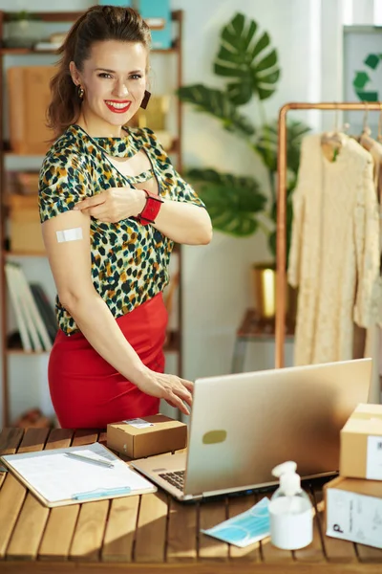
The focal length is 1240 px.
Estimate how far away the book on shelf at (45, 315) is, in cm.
502.1
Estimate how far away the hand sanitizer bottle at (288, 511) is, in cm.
206.1
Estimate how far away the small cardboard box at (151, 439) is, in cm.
246.9
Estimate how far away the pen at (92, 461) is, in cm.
240.2
